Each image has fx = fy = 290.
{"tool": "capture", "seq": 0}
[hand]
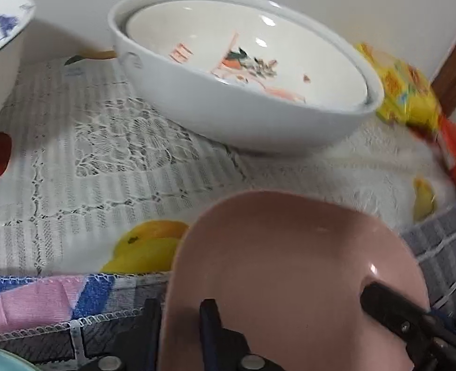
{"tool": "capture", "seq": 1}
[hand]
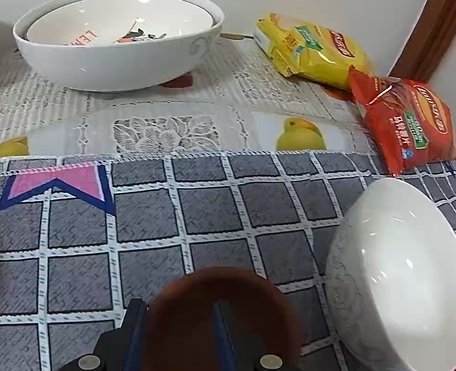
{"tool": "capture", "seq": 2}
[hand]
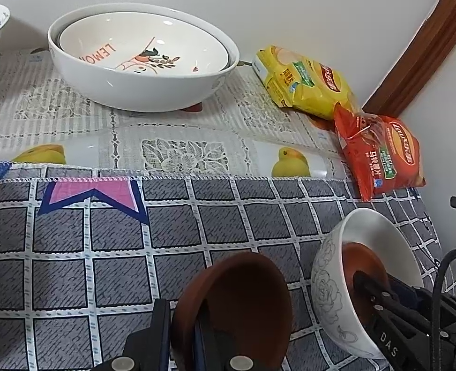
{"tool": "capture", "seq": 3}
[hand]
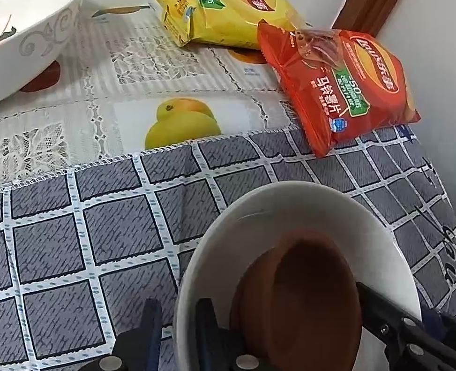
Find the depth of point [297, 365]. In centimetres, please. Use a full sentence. Relative to the camera, point [297, 365] sits at a depth of 10.8 centimeters.
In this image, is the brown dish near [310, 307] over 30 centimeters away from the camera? no
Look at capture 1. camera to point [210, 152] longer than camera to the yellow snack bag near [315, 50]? no
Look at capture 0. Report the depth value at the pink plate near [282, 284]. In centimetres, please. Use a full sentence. The pink plate near [282, 284] is at a depth of 13.4 centimeters.
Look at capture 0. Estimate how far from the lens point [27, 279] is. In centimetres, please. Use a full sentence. Looking through the camera, point [27, 279] is about 10.0 centimeters away.
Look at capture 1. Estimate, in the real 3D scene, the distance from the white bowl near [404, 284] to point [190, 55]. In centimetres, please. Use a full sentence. The distance separating the white bowl near [404, 284] and point [190, 55] is roughly 23.1 centimeters.
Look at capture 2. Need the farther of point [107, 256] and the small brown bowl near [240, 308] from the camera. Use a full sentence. Measured from the camera, the farther of point [107, 256] and the small brown bowl near [240, 308] is point [107, 256].
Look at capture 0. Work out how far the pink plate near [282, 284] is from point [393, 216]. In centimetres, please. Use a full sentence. A string stretched from the pink plate near [282, 284] to point [393, 216] would measure 12.6 centimeters.
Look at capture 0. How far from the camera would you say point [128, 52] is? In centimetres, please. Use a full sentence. From the lens, point [128, 52] is about 13.3 centimeters away.
